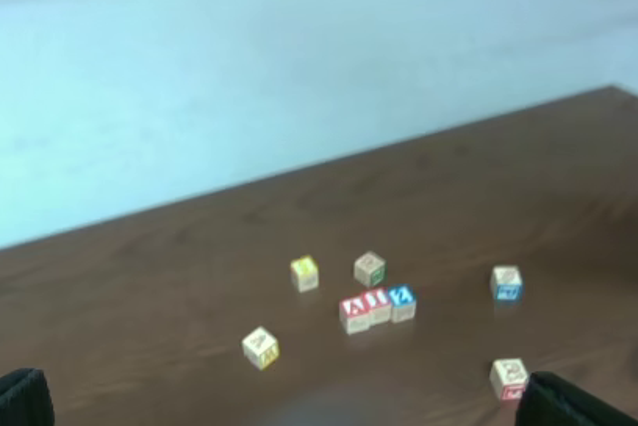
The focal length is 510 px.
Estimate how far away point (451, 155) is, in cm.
92.5
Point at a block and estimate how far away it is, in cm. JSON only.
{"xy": [510, 376], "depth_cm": 53.4}
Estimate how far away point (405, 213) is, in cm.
80.6
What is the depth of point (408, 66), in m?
0.932
